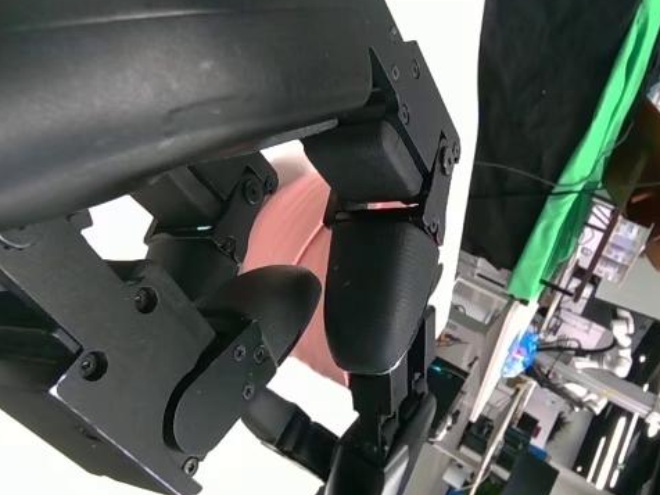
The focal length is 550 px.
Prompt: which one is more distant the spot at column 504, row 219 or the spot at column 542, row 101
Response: the spot at column 504, row 219

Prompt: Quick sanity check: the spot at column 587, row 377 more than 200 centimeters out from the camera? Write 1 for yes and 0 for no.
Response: 1

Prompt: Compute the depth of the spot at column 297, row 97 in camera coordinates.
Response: 8.0 centimeters

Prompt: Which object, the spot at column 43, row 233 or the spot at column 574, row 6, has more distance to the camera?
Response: the spot at column 574, row 6

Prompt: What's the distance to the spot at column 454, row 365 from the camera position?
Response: 310.3 centimeters

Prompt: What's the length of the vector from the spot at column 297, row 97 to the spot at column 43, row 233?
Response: 3.8 centimeters

